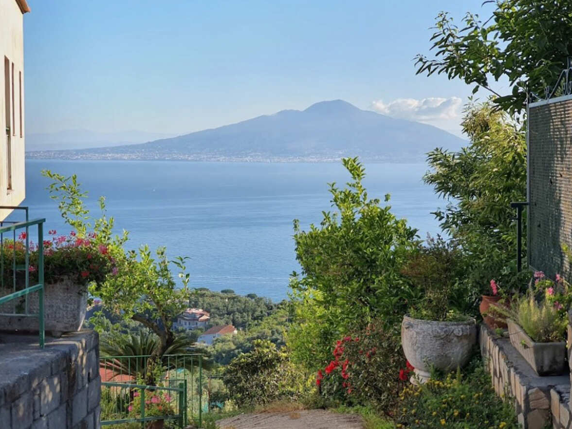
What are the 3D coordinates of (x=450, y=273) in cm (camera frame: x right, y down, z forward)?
(160, 58, 677)

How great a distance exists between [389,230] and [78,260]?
4.05m

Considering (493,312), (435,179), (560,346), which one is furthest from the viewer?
(435,179)

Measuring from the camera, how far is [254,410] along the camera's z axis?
10.9 meters

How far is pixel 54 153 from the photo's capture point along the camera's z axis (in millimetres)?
65928

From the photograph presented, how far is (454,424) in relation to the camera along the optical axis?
490 centimetres

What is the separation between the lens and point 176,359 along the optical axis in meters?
12.3

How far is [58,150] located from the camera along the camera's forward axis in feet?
237

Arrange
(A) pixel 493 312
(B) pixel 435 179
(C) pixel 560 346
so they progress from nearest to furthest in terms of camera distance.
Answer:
(C) pixel 560 346
(A) pixel 493 312
(B) pixel 435 179

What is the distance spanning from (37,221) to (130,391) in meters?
6.32

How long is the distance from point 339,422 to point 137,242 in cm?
5725

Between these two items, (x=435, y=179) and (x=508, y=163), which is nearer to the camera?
(x=508, y=163)

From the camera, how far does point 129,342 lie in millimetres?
12265

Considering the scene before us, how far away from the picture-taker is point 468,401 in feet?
17.1

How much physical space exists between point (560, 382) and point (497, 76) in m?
3.91

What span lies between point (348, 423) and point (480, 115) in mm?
6417

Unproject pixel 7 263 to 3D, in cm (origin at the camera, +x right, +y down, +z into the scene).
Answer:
(-212, 38, 536)

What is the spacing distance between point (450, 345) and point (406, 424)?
773 millimetres

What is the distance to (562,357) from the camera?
459 cm

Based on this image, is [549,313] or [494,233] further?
[494,233]

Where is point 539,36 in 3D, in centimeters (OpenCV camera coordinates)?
(259, -182, 709)

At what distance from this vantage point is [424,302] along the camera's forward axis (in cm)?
664
